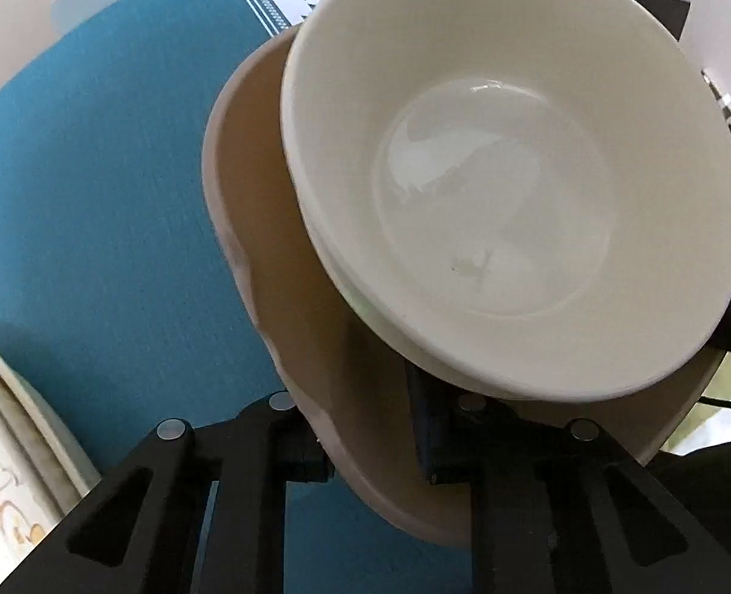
The estimated depth of the point at 238,359 from the camera is 13.4 centimeters.
The estimated depth of the point at 194,326 from the camera is 13.6 centimeters.
The estimated depth of the point at 99,122 from the camera is 14.6 centimeters.
The estimated depth of the point at 341,459 from the camera is 7.5 centimeters.
The estimated depth of the point at 81,332 from the camera is 13.2 centimeters.
